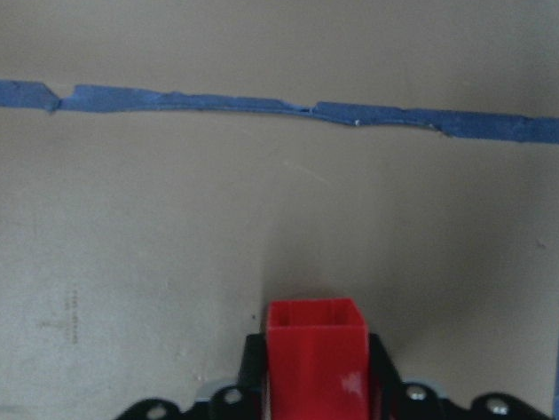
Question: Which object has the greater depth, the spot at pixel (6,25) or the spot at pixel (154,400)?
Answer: The spot at pixel (6,25).

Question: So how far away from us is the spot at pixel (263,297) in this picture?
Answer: 0.160 m.

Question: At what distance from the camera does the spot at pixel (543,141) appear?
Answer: 0.159 m.

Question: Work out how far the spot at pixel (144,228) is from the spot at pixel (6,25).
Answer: 0.092 m.

